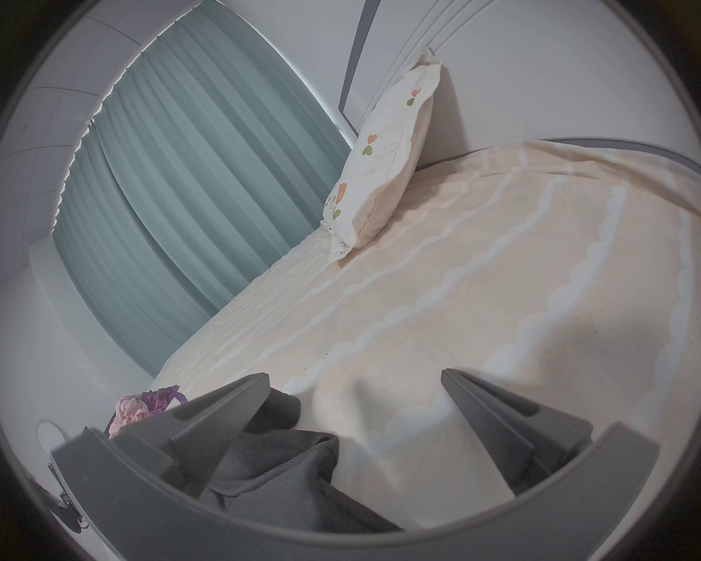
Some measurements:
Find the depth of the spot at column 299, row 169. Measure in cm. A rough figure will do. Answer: 112 centimeters
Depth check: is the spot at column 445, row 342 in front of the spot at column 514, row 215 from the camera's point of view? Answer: yes
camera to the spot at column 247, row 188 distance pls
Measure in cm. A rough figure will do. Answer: 108 centimeters
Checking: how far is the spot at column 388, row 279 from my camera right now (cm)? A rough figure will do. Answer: 20 centimeters
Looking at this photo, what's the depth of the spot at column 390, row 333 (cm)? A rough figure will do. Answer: 14 centimeters
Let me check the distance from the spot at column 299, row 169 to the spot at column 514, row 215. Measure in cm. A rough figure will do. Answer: 128 centimeters
